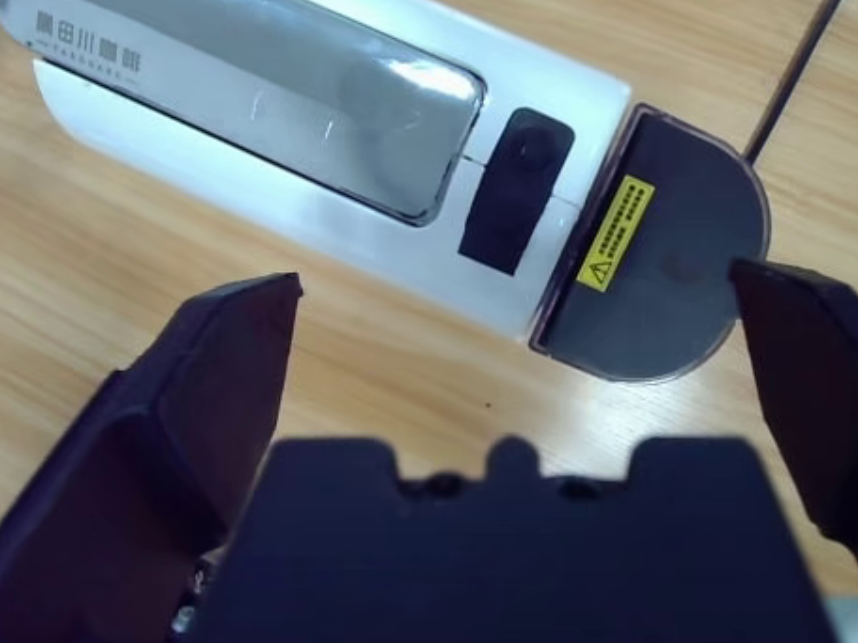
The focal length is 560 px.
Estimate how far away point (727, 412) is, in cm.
38.6
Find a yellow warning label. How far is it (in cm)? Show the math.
Position in the image: (635, 194)
Edges: (590, 285), (640, 180)
Apparent span = sqrt((640 - 590)^2 + (285 - 180)^2) = 116 px
Real span ≈ 4.5 cm
Depth = focal length * real span / apparent span = 560 * 4.5 / 116 = 21.7 cm
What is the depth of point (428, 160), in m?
0.17
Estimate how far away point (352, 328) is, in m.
0.40
